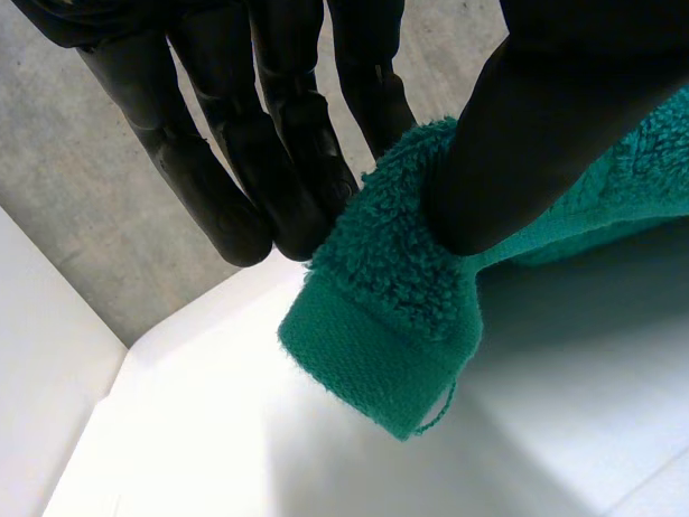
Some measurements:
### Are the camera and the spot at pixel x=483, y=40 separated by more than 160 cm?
nope

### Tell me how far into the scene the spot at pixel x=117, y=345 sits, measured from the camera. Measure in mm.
Estimated at 577 mm.

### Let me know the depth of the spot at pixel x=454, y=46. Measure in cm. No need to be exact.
64 cm, roughly.

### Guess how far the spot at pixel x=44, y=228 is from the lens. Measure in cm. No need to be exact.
Roughly 56 cm from the viewpoint.

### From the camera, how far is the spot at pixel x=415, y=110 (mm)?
649 mm from the camera.

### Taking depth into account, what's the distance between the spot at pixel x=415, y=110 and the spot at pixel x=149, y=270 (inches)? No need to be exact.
Straight line: 17 in.

